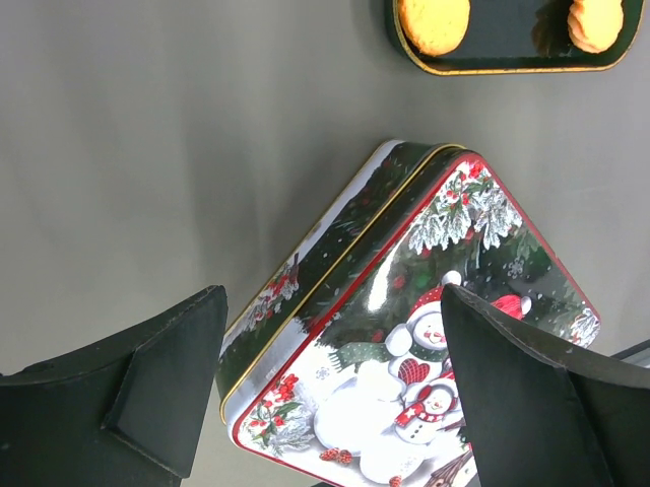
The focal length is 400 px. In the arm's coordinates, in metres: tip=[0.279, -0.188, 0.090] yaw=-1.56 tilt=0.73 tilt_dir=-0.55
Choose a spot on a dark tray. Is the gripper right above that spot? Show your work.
Dark tray: at (515, 36)
Going straight down, the gripper lands at: (274, 245)
Error right in the image ~ 0.154 m
Error up in the image ~ 0.114 m
Image right, in the arm's axes = (cos(yaw), sin(yaw)) = (cos(-1.56), sin(-1.56)) = (0.011, -1.000)
Image up, in the arm's axes = (-sin(yaw), cos(yaw)) = (1.000, 0.011)
Move = error right * image right + error up * image up = 0.154 * (0.011, -1.000) + 0.114 * (1.000, 0.011) = (0.116, -0.153) m
Target = tip + move = (0.279, -0.188) + (0.116, -0.153) = (0.395, -0.341) m
Distance to move = sqrt(0.116**2 + (-0.153)**2) = 0.192 m
Lined up (within 0.02 m)? 0.192 >= 0.02, so no
